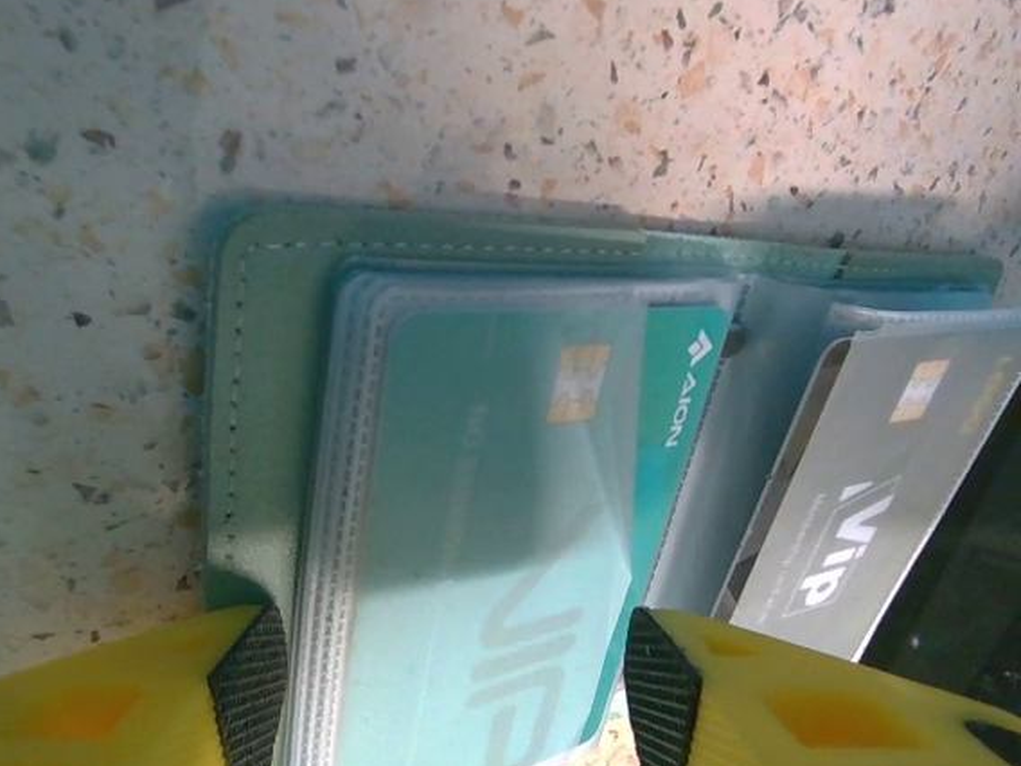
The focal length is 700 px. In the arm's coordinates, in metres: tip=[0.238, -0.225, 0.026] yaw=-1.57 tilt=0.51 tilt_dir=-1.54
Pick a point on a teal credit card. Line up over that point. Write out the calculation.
Teal credit card: pixel (500, 495)
Going straight down, the gripper lands at: (437, 617)
Offset right in the picture ≈ 0.009 m
Offset up in the picture ≈ 0.017 m
Picture right, in the arm's axes = (cos(yaw), sin(yaw)) = (cos(-1.57), sin(-1.57)) = (0.001, -1.000)
Picture up, in the arm's axes = (-sin(yaw), cos(yaw)) = (1.000, 0.001)
Move = offset right × picture right + offset up × picture up = 0.009 × (0.001, -1.000) + 0.017 × (1.000, 0.001) = (0.017, -0.009) m
New position = tip + move = (0.238, -0.225) + (0.017, -0.009) = (0.255, -0.234) m
Distance to move = √(0.017² + (-0.009)²) = 0.019 m
Already lined up (within 0.02 m)? 0.019 < 0.02, so yes
